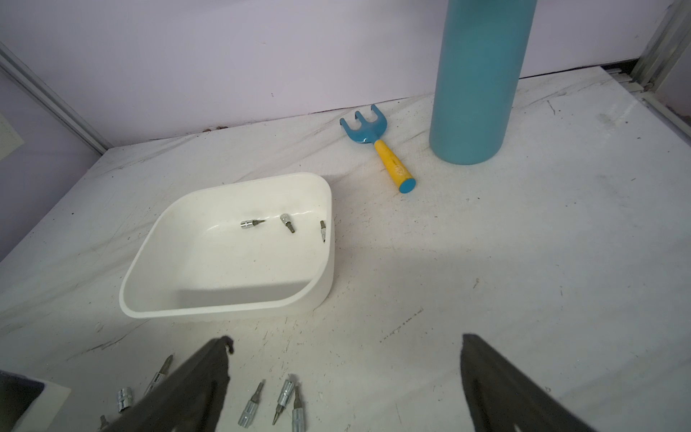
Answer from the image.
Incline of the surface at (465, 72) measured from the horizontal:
87°
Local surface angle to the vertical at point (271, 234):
88°
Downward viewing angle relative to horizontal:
51°
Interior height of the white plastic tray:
0.063 m
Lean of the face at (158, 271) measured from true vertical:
7°
